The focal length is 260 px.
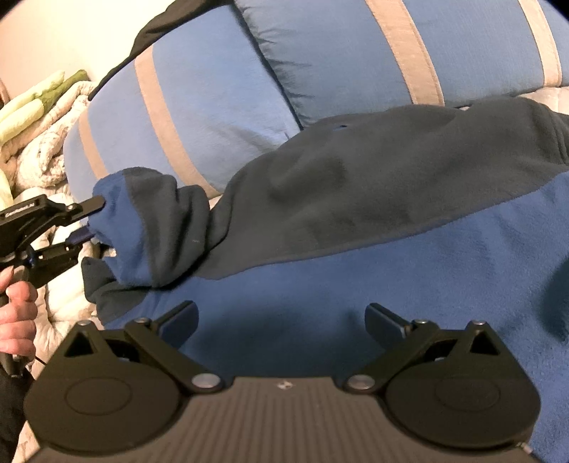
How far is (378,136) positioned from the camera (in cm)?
18.2

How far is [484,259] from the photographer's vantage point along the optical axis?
127 millimetres

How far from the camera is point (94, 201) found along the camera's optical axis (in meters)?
0.202

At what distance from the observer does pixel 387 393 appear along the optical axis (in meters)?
0.050

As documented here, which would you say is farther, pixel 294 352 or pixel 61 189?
pixel 61 189

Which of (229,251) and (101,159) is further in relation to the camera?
(101,159)

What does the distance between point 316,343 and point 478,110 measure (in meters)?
0.212

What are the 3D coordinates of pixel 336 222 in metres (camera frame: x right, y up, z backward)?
(0.039, 0.015, -0.191)

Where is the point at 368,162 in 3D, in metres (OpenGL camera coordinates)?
(0.061, 0.058, -0.178)

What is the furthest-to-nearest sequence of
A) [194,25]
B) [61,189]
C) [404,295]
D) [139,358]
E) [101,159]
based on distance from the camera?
[61,189], [101,159], [194,25], [404,295], [139,358]

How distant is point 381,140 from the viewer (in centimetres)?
17.9

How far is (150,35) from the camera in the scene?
31.4cm

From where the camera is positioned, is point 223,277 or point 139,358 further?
point 223,277

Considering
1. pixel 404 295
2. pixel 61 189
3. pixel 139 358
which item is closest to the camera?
pixel 139 358

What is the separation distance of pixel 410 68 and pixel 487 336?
304 mm

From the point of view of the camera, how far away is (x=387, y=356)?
0.067 meters

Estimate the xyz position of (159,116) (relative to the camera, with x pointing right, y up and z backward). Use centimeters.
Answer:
(-20.0, 20.4, -36.3)

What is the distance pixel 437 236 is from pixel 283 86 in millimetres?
288

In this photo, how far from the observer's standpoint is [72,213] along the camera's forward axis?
18.2cm

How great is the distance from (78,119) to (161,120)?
10.78 inches

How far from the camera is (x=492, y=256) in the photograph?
4.90 inches

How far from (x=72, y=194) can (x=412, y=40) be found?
2.404 feet

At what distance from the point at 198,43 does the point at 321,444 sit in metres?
0.457
